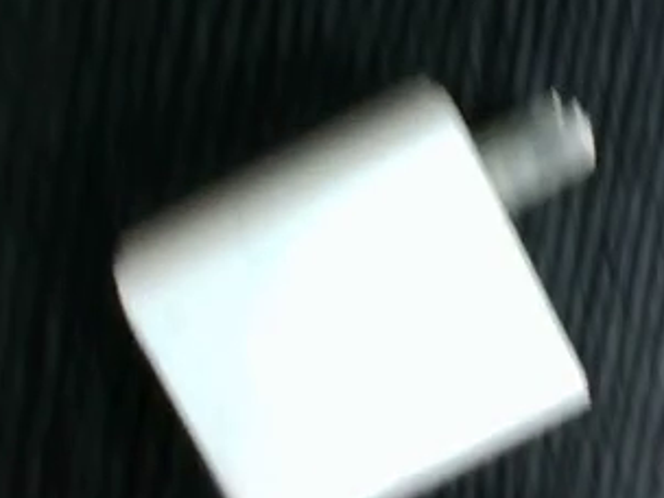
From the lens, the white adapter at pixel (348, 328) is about 18 centimetres away.
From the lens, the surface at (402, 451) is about 18 centimetres away.
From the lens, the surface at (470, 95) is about 20 centimetres away.
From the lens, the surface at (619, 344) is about 21 centimetres away.
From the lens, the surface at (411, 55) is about 20 centimetres away.
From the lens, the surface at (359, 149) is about 18 centimetres away.
